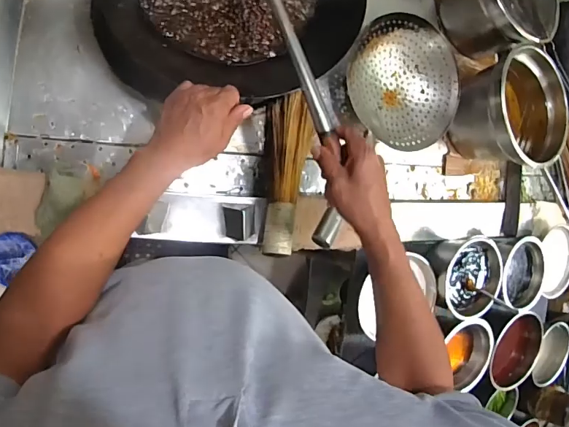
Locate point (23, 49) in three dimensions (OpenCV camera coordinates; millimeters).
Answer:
(-450, -280, 648)

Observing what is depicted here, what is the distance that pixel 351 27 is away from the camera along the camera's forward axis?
636 mm

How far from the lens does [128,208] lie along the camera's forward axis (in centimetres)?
46.0

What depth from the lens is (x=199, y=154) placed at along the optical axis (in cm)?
50.0

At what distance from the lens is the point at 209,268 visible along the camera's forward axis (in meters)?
0.465

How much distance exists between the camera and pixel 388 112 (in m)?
0.849

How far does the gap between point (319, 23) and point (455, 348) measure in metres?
0.703

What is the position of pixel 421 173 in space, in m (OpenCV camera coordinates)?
(0.292, -0.071, 0.919)

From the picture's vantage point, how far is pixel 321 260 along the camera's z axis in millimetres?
1212

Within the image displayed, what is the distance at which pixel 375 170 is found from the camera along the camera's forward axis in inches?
20.07

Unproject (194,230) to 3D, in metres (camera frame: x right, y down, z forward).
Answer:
(-0.146, 0.029, 0.725)

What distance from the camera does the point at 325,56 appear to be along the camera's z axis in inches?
24.54

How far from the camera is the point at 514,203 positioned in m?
0.944
